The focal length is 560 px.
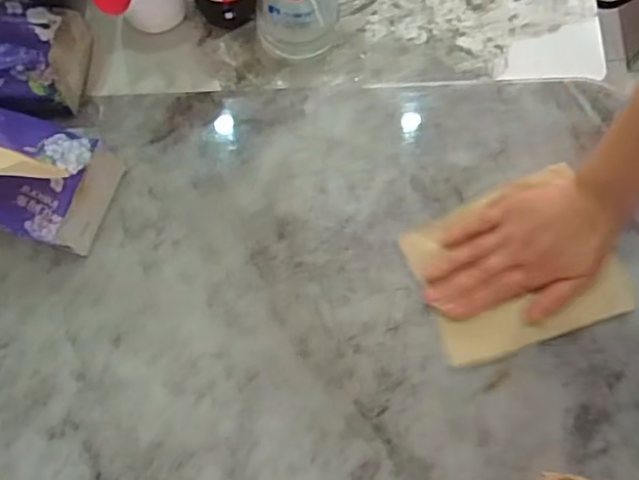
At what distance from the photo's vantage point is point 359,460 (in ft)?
1.573

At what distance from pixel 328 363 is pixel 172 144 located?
26.2 cm

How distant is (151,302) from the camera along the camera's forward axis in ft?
1.694

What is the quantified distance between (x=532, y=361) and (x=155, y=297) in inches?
13.93

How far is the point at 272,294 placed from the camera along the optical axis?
20.40 inches

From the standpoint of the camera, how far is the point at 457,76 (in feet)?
1.935

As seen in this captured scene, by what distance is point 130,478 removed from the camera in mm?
475

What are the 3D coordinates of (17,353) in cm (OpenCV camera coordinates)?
(-27.4, 10.3, 50.3)

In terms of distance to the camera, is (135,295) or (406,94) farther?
(406,94)

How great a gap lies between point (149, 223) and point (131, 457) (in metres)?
0.213

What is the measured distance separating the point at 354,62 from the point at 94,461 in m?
0.459

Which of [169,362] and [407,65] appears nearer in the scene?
[169,362]

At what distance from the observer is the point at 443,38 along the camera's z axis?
0.604 meters

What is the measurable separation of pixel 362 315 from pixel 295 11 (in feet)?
0.925

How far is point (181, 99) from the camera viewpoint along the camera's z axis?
57.2cm

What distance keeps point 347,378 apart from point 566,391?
0.200 metres

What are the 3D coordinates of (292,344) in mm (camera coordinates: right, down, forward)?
(-25, 96, 505)

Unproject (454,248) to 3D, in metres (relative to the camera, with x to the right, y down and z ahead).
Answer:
(0.127, 0.009, 0.522)

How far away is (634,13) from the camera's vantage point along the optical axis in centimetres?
125.4

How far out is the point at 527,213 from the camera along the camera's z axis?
1.682 ft

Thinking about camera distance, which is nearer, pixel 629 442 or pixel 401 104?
pixel 629 442
